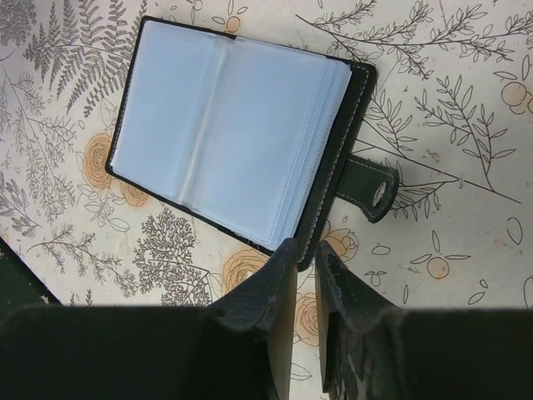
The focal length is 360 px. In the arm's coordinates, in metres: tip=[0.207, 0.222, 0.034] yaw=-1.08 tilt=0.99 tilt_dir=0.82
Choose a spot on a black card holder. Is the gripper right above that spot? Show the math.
Black card holder: at (351, 178)
Where the gripper would land: (332, 243)
Gap right in the picture ≈ 0.012 m
Gap up in the picture ≈ 0.030 m
Picture right, in the arm's axes = (cos(yaw), sin(yaw)) = (cos(-1.08), sin(-1.08)) = (0.471, -0.882)
Picture up, in the arm's axes = (-sin(yaw), cos(yaw)) = (0.882, 0.471)
Move = gap right × picture right + gap up × picture up = 0.012 × (0.471, -0.882) + 0.030 × (0.882, 0.471) = (0.032, 0.004) m
Target = tip + move = (0.207, 0.222) + (0.032, 0.004) = (0.239, 0.226) m
Distance to move = √(0.032² + 0.004²) = 0.032 m
Lined up (within 0.02 m)? 0.032 ≥ 0.02, so no
